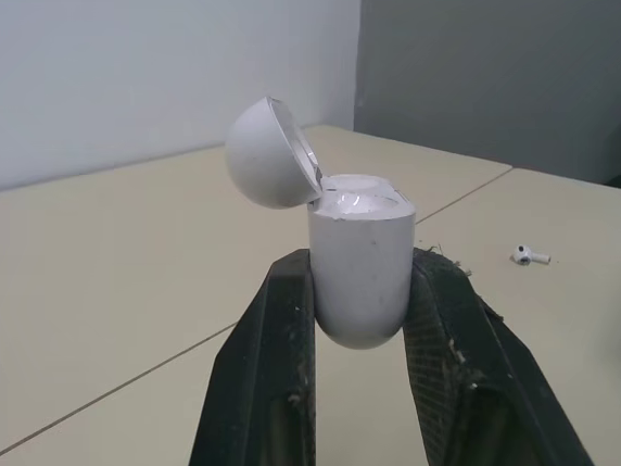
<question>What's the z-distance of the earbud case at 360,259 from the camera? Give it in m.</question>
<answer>About 0.074 m.</answer>
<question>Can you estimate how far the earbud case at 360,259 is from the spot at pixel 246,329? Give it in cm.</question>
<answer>About 2.2 cm.</answer>
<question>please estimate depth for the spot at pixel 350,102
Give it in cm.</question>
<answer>About 86.4 cm.</answer>
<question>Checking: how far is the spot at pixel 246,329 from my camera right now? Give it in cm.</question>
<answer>About 6.9 cm.</answer>
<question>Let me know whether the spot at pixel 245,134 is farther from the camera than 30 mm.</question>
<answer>Yes.</answer>
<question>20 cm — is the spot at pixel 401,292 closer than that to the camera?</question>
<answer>Yes.</answer>
